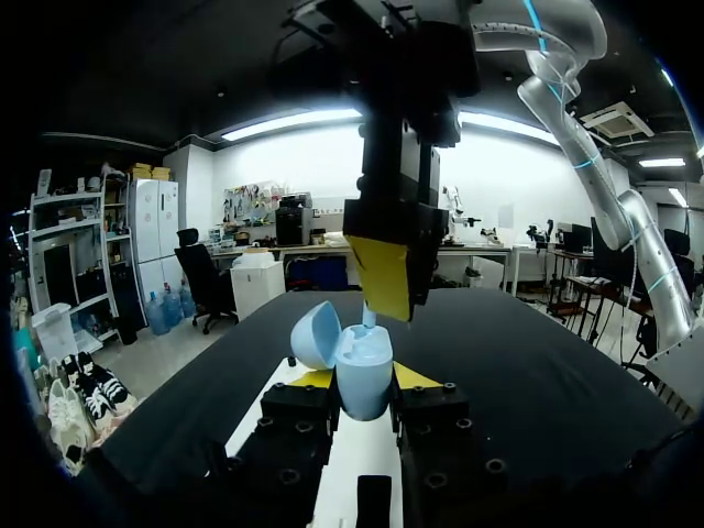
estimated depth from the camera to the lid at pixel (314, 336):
9 cm
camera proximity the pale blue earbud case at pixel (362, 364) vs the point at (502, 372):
The pale blue earbud case at pixel (362, 364)
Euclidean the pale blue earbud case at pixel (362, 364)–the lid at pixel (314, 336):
2 cm
